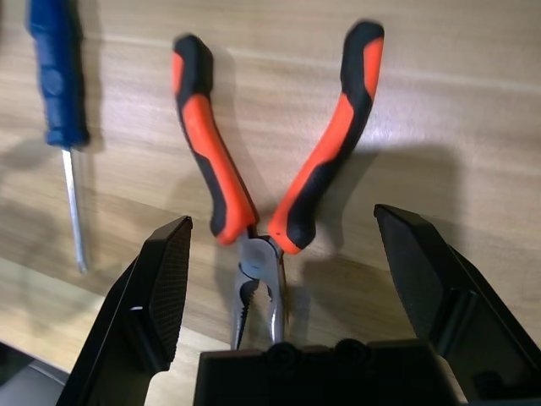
Query: What is the Euclidean distance between the point at (368, 239) and the point at (528, 58)?
(a) 3.7 inches
(b) 2.2 inches
(c) 6.4 inches
Result: a
Query: dist the point at (161, 108) to the point at (470, 236)?
(a) 18.3 inches
(b) 10.6 inches
(c) 31.5 inches
(d) 6.1 inches
Result: d
Query: Depth to the point at (471, 148), please.
(a) 9.7 inches
(b) 5.4 inches
Result: b
Query: Tell me the distance from the camera to the point at (368, 239).
(a) 1.8 inches
(b) 6.0 inches
(c) 3.3 inches
Result: b
